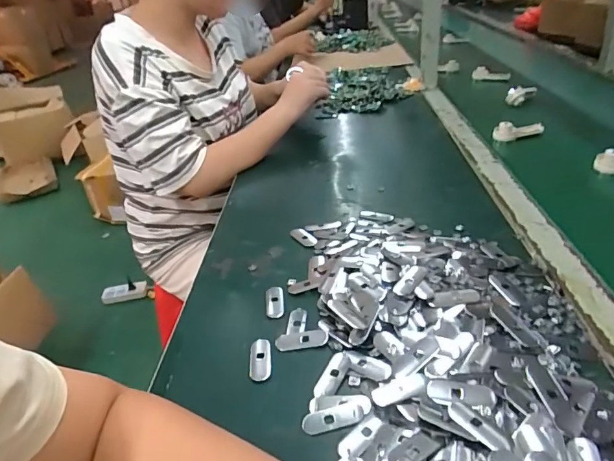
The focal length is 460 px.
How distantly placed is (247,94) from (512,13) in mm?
1495

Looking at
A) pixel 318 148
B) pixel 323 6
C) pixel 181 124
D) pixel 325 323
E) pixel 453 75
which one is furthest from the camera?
pixel 323 6

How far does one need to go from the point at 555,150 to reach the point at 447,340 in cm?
52.9

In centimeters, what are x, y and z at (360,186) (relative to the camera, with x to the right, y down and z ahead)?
(8.3, -6.9, 71.6)

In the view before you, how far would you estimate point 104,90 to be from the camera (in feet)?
2.556

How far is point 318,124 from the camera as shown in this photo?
101.6cm

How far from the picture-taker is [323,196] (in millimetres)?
708

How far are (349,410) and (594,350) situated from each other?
22.2cm

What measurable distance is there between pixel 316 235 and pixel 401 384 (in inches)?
10.65

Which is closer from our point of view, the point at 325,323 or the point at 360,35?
the point at 325,323

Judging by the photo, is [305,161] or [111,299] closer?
[305,161]

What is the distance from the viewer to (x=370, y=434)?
354 mm

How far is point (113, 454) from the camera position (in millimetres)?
263

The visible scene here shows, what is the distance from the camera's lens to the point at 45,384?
253mm

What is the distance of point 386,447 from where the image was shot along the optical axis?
0.338 metres

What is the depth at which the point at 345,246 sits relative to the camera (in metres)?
0.569

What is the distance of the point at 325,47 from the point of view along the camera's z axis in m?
1.631

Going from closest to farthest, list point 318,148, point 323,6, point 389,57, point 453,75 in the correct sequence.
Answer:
point 318,148, point 453,75, point 389,57, point 323,6

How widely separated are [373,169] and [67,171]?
2.284 meters

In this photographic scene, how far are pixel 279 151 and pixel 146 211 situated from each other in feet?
1.000

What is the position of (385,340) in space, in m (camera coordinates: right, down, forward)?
(0.073, 0.102, 0.423)

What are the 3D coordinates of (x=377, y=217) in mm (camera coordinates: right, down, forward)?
(97, -18, 629)
